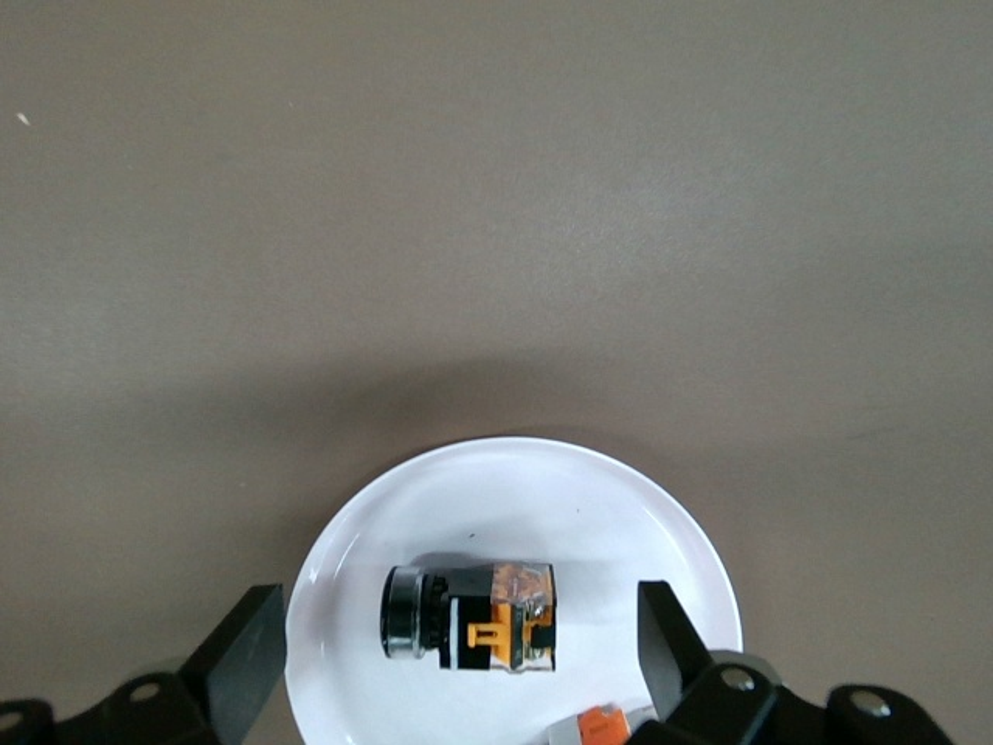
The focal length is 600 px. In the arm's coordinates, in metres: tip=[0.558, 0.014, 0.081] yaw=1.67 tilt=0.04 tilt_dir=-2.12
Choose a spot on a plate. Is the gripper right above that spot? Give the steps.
Plate: pixel (470, 503)
Where the gripper would land: (477, 500)
Offset right in the image ~ -0.003 m
Offset up in the image ~ -0.002 m
Image right, in the arm's axes = (cos(yaw), sin(yaw)) = (cos(1.67), sin(1.67)) = (-0.099, 0.995)
Image up, in the arm's axes = (-sin(yaw), cos(yaw)) = (-0.995, -0.099)
Move = offset right * image right + offset up * image up = -0.003 * (-0.099, 0.995) + (-0.002) * (-0.995, -0.099) = (0.002, -0.003) m
Goal = tip + move = (0.558, 0.014) + (0.002, -0.003) = (0.560, 0.011) m
Length of the move = sqrt(0.002**2 + (-0.003)**2) = 0.004 m
Lined up (within 0.02 m)? 0.004 < 0.02, so yes
